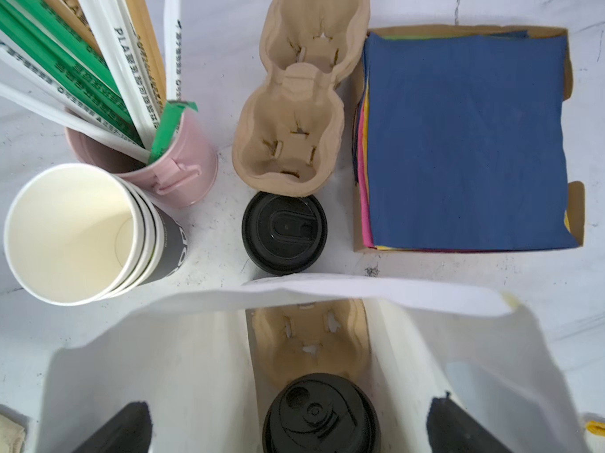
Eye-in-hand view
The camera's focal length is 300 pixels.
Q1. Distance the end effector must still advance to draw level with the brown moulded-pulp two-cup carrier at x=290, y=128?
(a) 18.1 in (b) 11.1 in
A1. b

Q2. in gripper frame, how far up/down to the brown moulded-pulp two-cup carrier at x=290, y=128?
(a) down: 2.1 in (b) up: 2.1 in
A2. b

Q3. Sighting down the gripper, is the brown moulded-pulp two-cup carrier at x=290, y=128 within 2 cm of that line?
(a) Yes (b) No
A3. b

